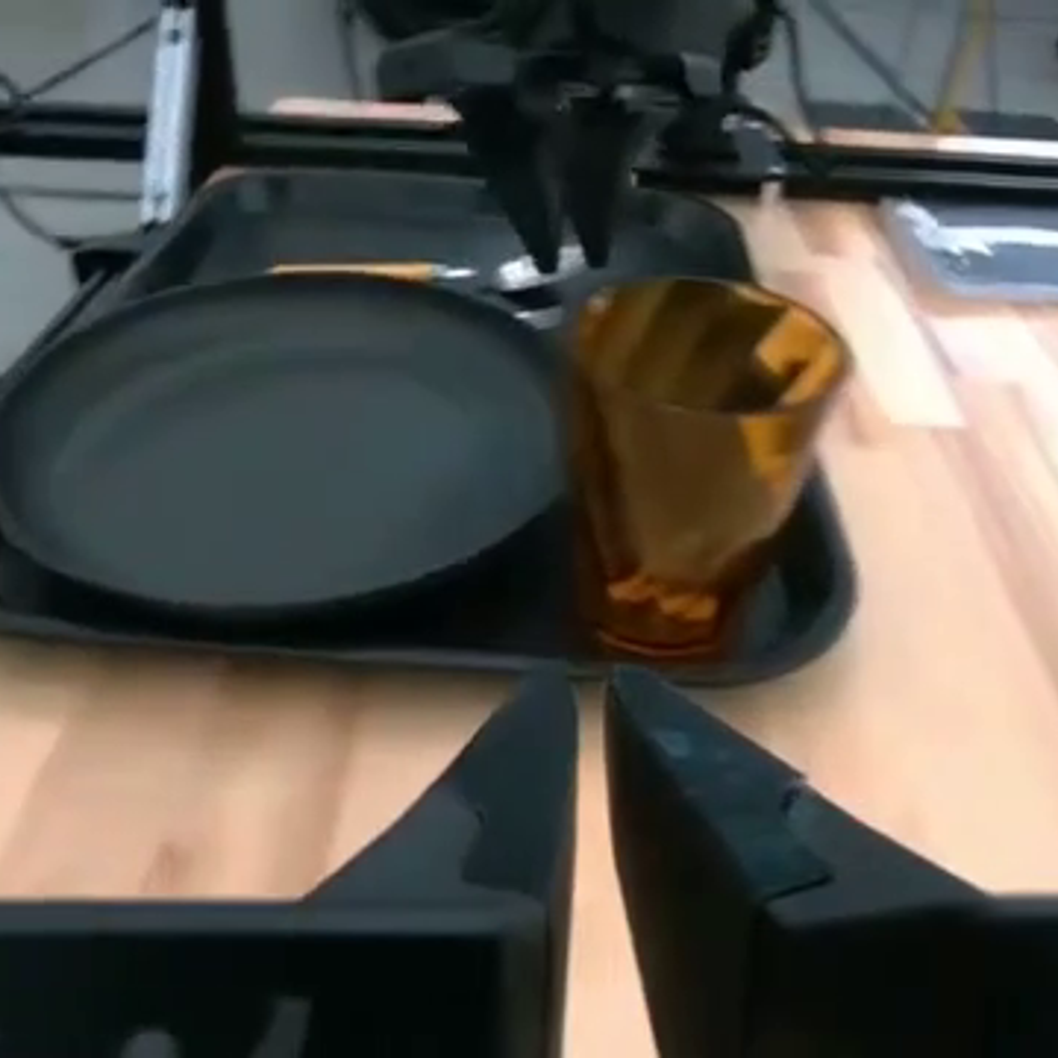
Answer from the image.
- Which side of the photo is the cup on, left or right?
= right
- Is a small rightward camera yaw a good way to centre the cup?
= yes
